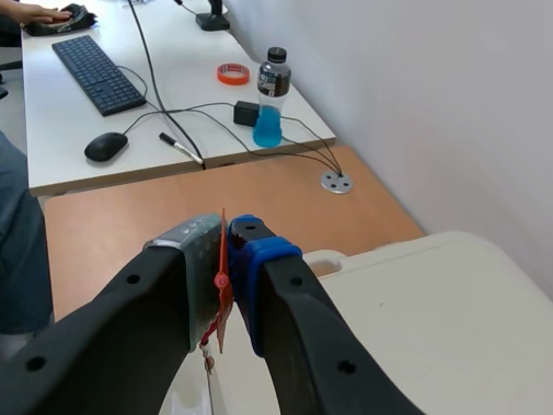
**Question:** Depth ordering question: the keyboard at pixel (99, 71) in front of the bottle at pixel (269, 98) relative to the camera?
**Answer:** No

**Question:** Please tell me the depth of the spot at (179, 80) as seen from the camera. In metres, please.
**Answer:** That's 1.175 metres.

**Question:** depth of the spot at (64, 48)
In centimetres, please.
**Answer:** It's 121.0 centimetres away.

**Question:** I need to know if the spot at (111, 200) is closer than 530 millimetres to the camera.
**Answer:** No

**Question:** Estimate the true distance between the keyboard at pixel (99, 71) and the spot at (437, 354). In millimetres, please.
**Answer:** The distance is about 1076 millimetres.

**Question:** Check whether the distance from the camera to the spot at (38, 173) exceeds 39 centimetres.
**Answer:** Yes

